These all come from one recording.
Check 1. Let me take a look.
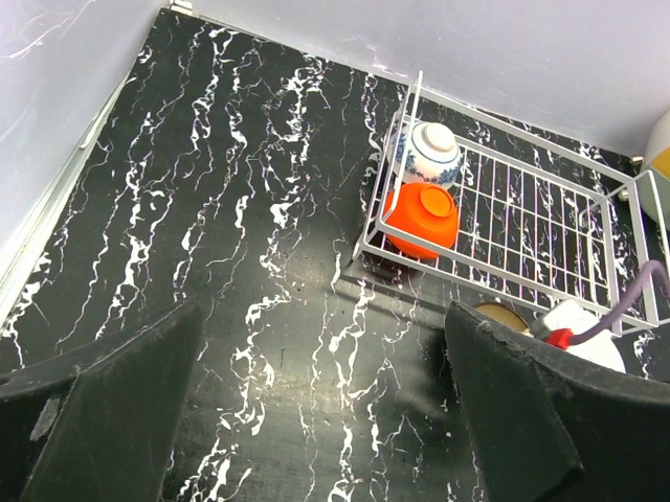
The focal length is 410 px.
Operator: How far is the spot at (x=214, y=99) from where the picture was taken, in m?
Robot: 0.626
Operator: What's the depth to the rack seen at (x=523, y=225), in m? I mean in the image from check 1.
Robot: 0.692
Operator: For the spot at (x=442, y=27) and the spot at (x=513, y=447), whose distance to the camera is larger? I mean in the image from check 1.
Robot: spot at (x=442, y=27)
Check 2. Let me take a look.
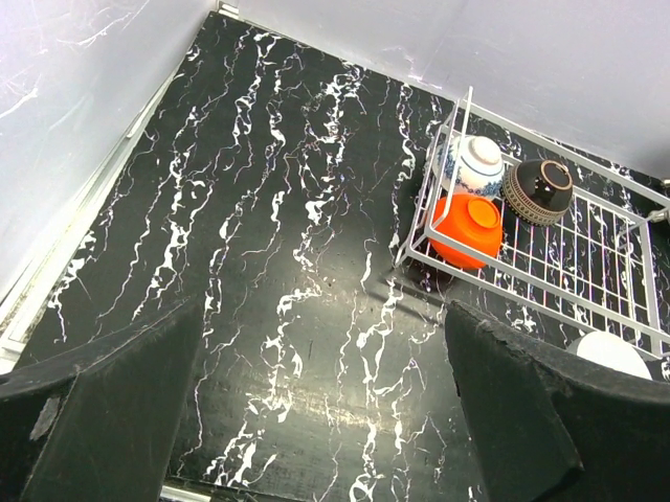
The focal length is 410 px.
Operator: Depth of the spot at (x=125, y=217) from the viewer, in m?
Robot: 0.501
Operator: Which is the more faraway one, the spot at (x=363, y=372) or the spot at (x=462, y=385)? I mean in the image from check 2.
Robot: spot at (x=363, y=372)
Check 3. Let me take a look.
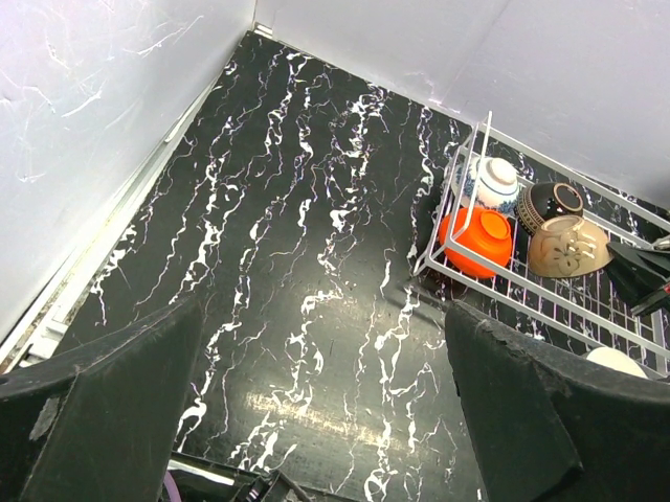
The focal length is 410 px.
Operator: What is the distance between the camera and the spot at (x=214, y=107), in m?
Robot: 0.649
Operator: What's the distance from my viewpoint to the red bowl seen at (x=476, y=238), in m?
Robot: 0.554
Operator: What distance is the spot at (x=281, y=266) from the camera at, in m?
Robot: 0.551
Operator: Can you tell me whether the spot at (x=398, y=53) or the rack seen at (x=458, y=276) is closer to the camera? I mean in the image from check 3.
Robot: rack seen at (x=458, y=276)
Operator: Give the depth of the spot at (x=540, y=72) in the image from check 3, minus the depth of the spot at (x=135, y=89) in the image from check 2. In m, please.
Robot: 0.169
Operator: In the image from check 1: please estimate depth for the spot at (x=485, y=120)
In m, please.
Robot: 0.623
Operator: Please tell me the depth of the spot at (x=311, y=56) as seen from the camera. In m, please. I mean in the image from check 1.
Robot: 0.730
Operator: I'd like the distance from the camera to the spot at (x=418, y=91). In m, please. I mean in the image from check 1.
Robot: 0.547
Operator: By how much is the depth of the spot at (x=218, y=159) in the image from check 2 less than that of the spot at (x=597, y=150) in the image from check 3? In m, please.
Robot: 0.252
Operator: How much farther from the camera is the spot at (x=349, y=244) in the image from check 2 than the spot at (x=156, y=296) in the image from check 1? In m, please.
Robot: 0.099
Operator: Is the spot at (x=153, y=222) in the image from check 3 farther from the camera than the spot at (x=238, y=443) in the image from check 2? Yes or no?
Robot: yes
